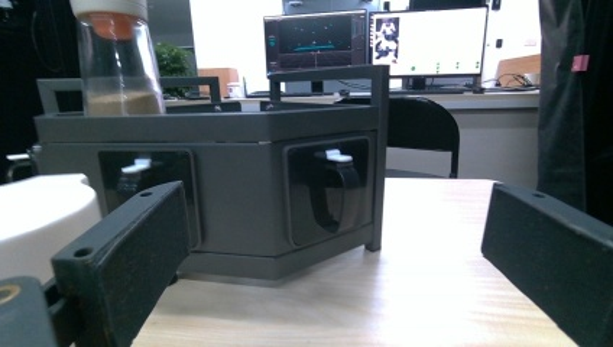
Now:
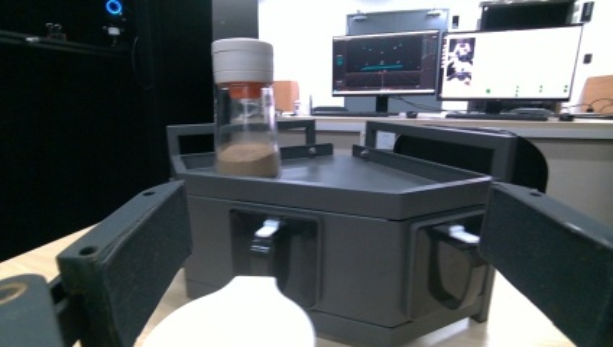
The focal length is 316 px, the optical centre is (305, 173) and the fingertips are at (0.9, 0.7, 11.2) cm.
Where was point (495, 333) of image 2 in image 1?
[388, 258]
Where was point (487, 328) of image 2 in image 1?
[381, 255]
